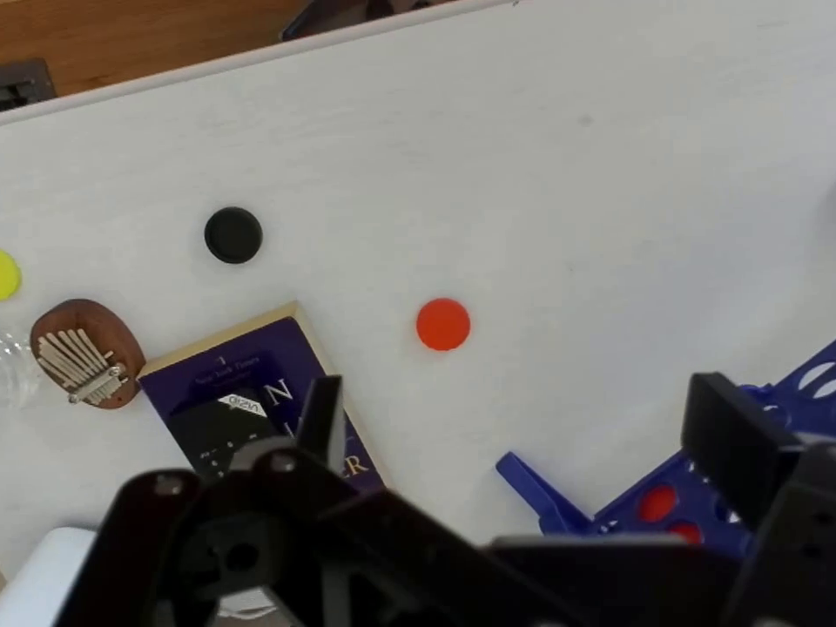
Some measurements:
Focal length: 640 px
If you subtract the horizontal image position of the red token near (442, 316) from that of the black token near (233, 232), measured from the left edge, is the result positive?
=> no
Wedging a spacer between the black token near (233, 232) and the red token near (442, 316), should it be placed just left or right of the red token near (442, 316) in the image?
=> left
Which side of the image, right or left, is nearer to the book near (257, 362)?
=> left
